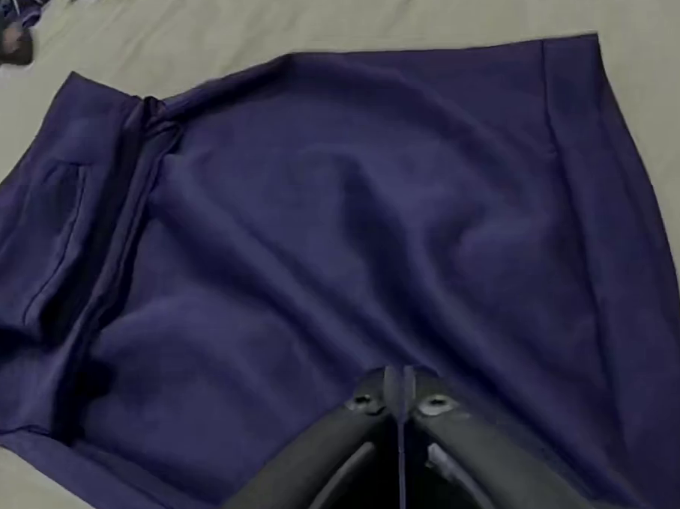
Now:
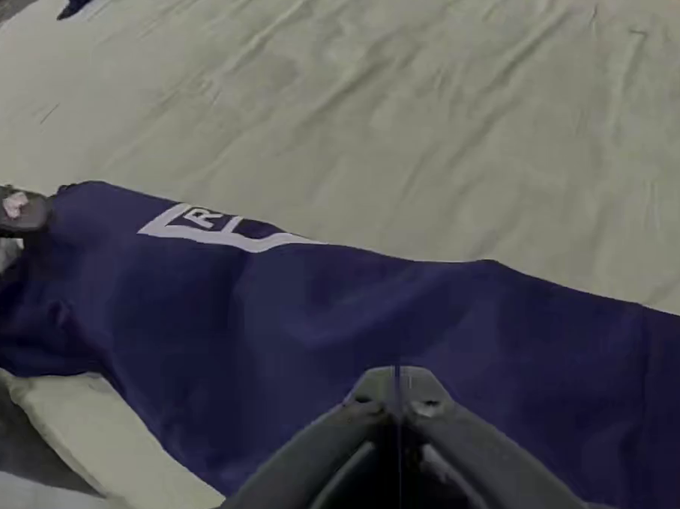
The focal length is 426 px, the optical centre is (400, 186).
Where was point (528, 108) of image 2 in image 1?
[434, 37]
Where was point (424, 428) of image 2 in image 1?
on the gripper
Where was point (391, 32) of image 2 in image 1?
out of view
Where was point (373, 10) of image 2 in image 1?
out of view
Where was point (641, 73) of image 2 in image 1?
out of view
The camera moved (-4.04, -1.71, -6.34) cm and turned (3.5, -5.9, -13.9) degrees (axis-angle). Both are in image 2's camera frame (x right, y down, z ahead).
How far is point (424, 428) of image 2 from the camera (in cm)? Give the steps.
Same point in image 1: it moves with the camera, so can't triangulate
Depth ≈ 7.7 cm
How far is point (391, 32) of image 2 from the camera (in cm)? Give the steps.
Same point in image 1: out of view, so can't triangulate
Depth ≈ 60.3 cm
